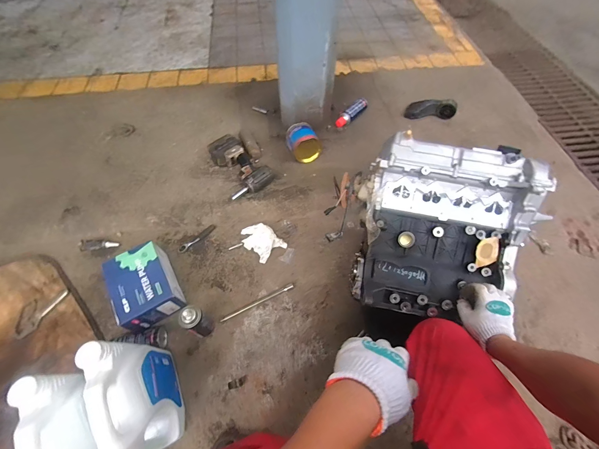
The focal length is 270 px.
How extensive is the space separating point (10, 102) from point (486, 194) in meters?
1.97

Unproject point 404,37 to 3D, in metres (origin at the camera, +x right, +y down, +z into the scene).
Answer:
(0.648, -1.158, 1.690)

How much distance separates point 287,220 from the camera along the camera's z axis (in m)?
1.04

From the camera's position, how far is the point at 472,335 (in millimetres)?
609

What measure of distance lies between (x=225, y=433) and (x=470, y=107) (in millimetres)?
1610

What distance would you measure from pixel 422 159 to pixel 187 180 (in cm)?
83.3

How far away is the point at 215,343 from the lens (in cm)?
81.9

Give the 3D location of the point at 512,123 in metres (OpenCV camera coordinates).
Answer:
(0.985, -0.466, 1.263)

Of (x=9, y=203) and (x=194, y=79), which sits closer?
(x=9, y=203)

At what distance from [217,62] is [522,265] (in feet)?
5.61

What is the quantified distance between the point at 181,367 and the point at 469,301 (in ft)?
2.60

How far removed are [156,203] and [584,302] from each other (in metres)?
1.49

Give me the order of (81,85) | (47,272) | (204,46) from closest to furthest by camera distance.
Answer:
(47,272) → (81,85) → (204,46)

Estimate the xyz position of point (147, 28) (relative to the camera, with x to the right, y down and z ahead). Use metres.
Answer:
(-0.953, -1.226, 1.711)

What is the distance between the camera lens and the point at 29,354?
2.574ft

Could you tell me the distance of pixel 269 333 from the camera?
33.04 inches

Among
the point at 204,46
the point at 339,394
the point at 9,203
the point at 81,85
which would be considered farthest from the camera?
the point at 204,46

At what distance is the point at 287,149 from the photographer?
3.777ft

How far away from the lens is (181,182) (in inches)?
41.36

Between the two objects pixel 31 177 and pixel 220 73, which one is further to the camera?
pixel 220 73

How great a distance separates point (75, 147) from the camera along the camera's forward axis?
3.765 feet

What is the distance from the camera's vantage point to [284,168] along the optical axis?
3.602 ft
